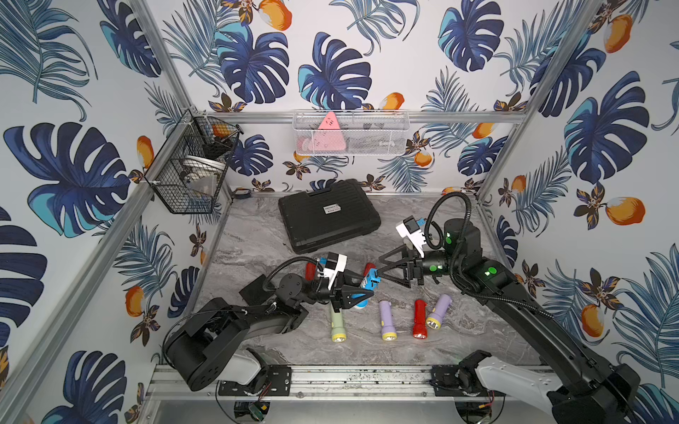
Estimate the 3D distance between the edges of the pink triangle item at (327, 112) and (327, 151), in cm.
13.1
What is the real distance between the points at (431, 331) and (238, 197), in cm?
98.2
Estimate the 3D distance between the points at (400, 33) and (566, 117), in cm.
55.8
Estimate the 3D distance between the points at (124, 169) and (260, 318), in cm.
52.7
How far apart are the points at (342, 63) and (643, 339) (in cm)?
103.2
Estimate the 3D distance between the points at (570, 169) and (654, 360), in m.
0.500
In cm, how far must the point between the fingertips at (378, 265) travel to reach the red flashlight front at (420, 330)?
33.0
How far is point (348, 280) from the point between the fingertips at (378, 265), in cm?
9.2
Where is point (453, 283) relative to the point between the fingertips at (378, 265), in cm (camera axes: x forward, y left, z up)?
-9.4, -14.4, -2.4
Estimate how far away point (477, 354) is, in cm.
68.9
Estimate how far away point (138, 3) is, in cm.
69.2
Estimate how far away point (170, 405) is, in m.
0.733
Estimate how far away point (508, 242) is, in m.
1.079
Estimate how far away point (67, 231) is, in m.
0.524
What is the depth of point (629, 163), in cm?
61.1
